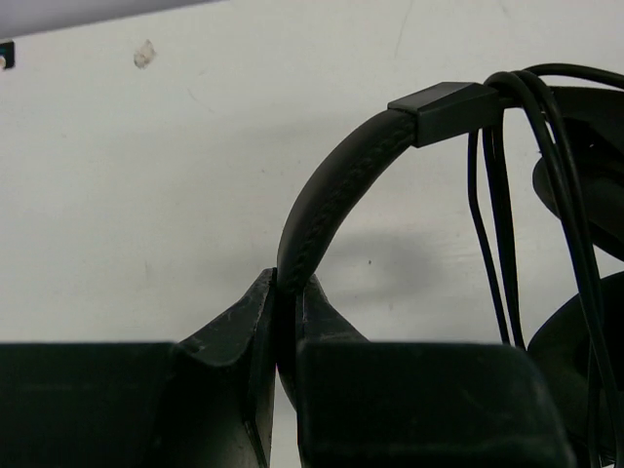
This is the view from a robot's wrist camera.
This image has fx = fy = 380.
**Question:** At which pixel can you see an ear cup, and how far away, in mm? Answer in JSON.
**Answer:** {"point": [606, 203], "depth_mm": 126}

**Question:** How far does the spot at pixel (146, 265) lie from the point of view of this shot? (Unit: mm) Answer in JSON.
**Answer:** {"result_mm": 381}

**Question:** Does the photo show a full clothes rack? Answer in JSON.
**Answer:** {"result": false}

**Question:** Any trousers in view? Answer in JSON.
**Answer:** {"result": false}

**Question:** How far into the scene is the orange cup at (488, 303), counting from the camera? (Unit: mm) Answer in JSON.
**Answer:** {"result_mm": null}

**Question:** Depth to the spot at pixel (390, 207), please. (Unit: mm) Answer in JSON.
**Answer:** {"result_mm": 365}

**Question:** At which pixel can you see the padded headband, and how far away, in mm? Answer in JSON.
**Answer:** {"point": [331, 195], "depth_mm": 116}

